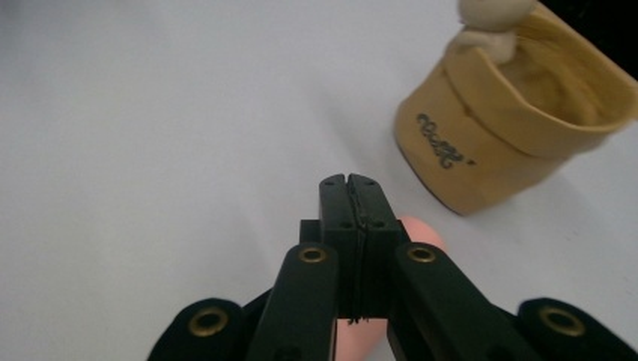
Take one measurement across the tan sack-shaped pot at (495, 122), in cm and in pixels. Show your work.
True span ≈ 6.5 cm
Edge pixels: (475, 46), (552, 171)
Apparent span = √((552 - 475)² + (171 - 46)²) = 147 px
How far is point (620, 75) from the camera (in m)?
0.140
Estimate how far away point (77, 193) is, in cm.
15.4
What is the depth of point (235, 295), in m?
0.142
